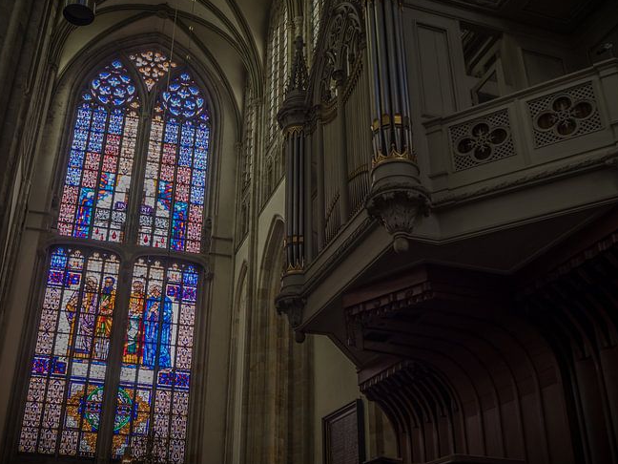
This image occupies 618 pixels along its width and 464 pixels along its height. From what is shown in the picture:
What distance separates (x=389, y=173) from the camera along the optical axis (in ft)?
23.3

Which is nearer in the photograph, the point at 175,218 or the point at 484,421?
the point at 484,421

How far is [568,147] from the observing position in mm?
6759

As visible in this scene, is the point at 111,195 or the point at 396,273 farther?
the point at 111,195

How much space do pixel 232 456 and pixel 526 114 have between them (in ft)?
41.4

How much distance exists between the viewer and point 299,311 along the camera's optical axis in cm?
937

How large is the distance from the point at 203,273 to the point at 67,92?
648cm

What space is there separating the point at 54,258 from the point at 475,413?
13580mm

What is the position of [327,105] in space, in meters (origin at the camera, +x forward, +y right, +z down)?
(10.05, 0.25, -1.68)

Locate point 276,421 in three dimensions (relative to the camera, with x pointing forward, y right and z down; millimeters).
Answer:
(15294, -661, 3790)

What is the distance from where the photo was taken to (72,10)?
13773mm

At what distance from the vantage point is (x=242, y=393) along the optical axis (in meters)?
16.8

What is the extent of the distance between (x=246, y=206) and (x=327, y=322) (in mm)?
10922

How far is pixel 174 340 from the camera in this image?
19299 mm

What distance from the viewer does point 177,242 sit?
20564mm

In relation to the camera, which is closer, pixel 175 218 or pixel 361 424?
pixel 361 424

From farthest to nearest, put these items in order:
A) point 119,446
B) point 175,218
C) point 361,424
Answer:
point 175,218 → point 119,446 → point 361,424

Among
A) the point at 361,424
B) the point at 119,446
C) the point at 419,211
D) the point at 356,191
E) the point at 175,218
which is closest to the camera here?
the point at 419,211

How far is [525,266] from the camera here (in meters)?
7.59

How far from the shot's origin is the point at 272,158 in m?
18.0

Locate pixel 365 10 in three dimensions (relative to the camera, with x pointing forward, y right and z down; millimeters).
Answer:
(8460, 636, -2485)

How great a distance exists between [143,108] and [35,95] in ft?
23.9

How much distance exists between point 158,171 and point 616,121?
16.4 m
